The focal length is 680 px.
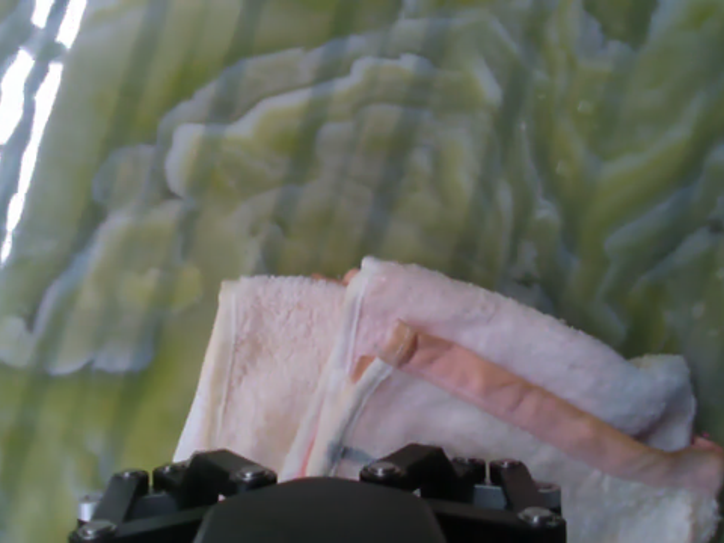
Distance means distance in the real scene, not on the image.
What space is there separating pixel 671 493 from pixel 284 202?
7.41 inches

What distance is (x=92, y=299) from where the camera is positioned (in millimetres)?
294

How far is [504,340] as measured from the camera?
0.255m

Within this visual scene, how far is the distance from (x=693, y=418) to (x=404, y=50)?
0.652 ft

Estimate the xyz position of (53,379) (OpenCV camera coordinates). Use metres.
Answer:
(-0.135, 0.047, 0.294)

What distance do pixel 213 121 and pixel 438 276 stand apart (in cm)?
12.0

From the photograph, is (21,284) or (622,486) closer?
(622,486)

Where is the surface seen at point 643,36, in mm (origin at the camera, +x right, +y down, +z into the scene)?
(119, -100, 297)

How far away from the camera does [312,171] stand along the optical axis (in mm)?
295

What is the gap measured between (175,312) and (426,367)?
0.114 m

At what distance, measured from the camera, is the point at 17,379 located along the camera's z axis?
293 millimetres

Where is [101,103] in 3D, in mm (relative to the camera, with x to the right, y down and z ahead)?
(-114, -74, 294)

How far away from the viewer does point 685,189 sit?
297 millimetres

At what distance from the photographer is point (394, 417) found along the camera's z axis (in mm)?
258

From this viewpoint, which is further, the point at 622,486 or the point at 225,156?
the point at 225,156

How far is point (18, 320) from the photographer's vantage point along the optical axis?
0.962 feet

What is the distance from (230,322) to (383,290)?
0.219 ft

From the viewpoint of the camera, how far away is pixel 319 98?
11.62 inches

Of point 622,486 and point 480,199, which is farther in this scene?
point 480,199

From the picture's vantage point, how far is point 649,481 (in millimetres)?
256

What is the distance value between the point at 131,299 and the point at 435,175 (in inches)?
5.61
